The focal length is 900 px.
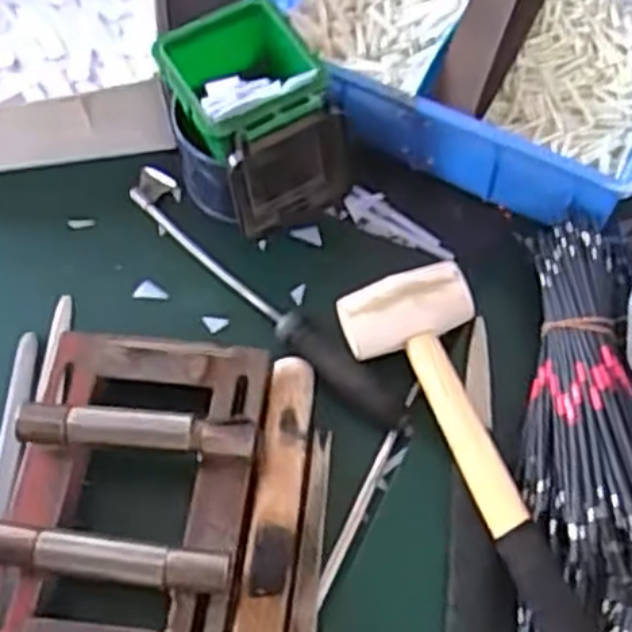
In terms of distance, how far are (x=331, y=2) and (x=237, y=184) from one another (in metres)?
0.172

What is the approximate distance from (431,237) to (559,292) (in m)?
0.105

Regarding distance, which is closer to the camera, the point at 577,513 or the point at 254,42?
the point at 577,513

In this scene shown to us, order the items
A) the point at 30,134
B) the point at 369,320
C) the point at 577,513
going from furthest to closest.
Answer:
the point at 30,134, the point at 369,320, the point at 577,513

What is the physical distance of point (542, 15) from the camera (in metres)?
0.631

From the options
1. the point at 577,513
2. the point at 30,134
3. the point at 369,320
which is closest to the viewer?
the point at 577,513

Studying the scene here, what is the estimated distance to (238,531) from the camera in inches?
20.38

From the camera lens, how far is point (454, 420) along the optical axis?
55.0 cm

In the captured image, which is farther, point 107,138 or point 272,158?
point 107,138

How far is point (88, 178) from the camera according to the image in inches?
25.64

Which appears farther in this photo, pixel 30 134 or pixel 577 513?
pixel 30 134

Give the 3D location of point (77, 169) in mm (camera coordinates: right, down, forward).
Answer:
(-175, -108, 659)

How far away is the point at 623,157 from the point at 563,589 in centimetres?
28.3

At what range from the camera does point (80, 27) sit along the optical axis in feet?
2.177

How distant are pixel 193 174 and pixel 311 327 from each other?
143mm

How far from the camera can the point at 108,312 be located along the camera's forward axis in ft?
2.026

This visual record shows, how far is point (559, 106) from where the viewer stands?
1.996ft

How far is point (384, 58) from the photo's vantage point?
631 millimetres

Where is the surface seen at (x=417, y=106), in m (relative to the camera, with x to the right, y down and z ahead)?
(0.065, -0.135, 0.569)

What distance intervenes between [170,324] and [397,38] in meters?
0.263

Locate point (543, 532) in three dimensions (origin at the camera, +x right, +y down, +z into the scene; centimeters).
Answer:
(12.6, 11.9, 49.9)

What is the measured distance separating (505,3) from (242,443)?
0.335m

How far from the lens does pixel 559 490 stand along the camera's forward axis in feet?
1.668
